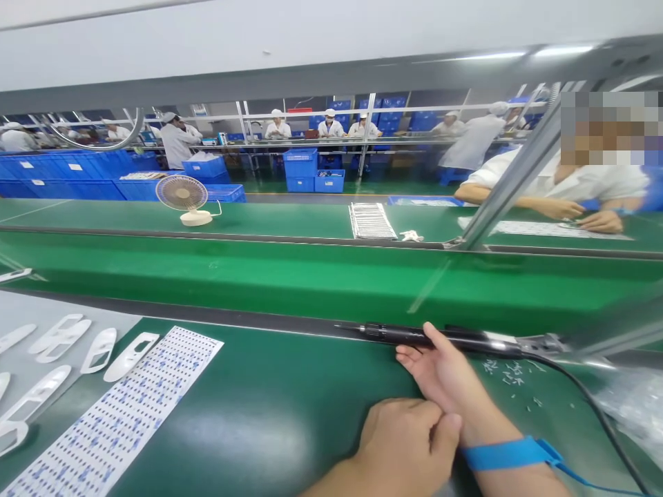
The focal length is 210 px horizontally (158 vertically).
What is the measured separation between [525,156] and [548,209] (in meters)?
0.528

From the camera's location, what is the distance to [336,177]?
135.48 inches

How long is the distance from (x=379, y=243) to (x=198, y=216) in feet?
2.212

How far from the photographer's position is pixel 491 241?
744 mm

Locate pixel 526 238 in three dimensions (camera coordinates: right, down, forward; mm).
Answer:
(608, -44, 770)

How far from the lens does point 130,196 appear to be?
205.5 centimetres

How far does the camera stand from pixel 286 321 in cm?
40.9

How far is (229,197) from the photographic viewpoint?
195.9cm

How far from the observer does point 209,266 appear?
0.539 meters

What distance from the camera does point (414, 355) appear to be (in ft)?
1.167

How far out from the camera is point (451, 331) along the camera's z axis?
14.71 inches

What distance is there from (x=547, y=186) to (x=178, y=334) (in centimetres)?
138.8

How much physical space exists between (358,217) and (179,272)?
61.8cm

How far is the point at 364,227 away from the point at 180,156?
4.226m

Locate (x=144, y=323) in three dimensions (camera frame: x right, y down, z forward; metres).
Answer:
(-0.376, 0.200, 0.382)

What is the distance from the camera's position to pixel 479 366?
373 millimetres

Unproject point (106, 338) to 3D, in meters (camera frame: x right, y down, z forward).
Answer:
(-0.425, 0.227, 0.350)
